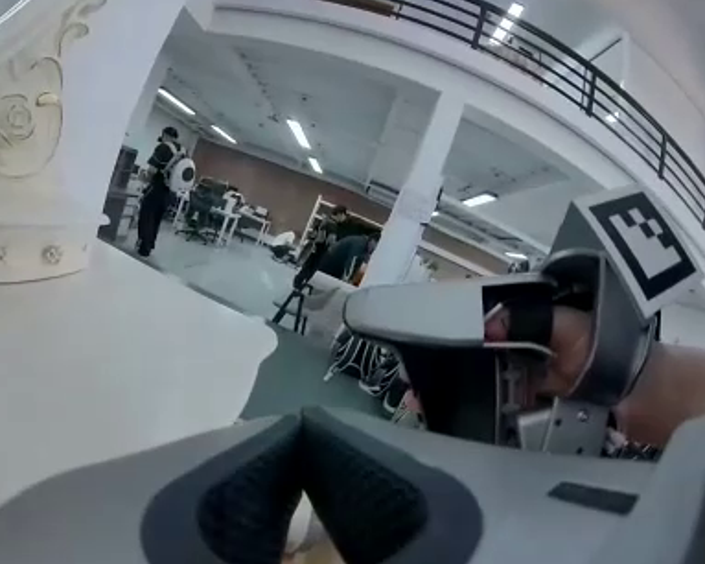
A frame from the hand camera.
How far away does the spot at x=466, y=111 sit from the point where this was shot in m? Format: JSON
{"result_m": 2.07}

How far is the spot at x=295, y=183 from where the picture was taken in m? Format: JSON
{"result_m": 4.34}

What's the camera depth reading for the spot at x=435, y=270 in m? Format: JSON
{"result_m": 2.78}

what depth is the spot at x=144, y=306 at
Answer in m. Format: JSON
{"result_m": 0.30}

